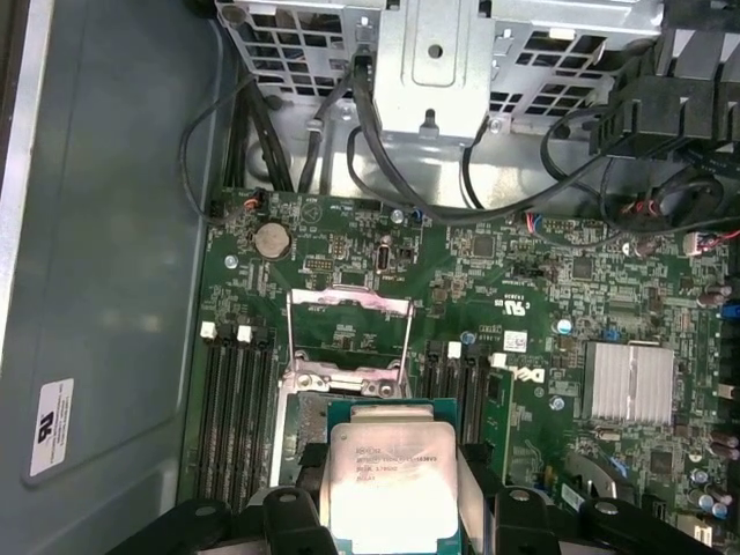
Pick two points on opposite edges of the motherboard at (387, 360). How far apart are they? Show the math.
Actual span ≈ 30.0 cm
Edges: (195, 345), (718, 388)
Apparent span = √((718 - 195)² + (388 - 345)²) = 525 px
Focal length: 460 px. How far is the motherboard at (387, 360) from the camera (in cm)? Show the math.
Depth = focal length × actual span / apparent span = 460 × 30.0 / 525 = 26.3 cm
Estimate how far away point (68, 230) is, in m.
0.150
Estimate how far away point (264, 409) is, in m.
0.261
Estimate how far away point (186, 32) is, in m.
0.225
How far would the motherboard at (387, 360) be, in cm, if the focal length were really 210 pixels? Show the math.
Depth = focal length × actual span / apparent span = 210 × 30.0 / 525 = 12.0 cm
